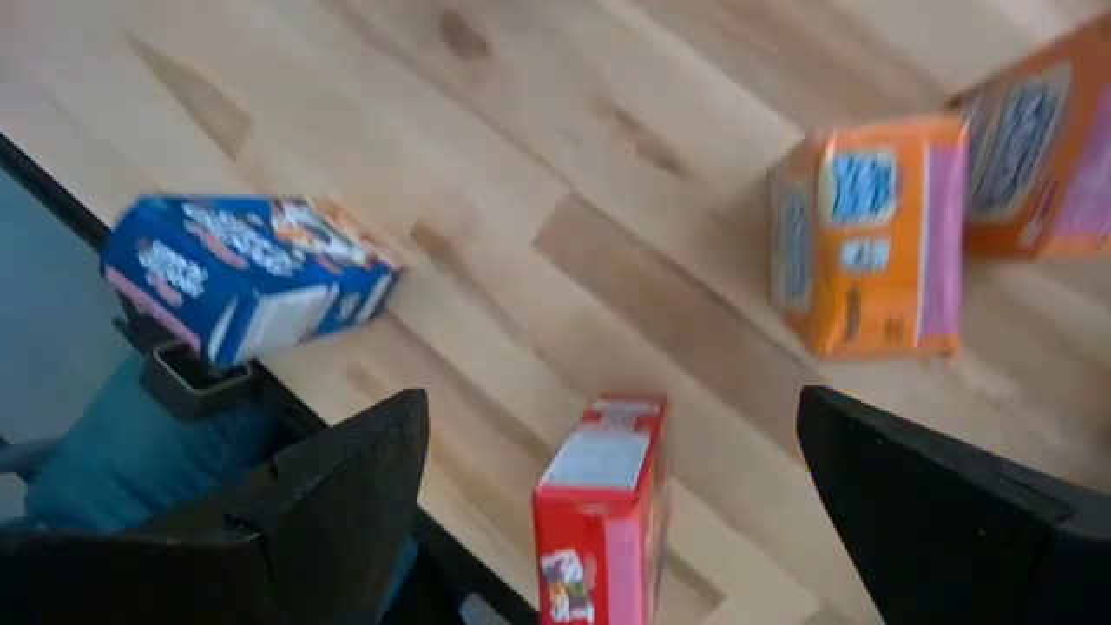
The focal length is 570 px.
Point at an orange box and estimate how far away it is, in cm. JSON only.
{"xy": [865, 188], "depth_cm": 16.6}
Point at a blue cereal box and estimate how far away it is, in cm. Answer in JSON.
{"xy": [261, 271], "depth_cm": 24.7}
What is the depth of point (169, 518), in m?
0.062
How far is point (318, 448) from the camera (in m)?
0.079
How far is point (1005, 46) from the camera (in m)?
0.252
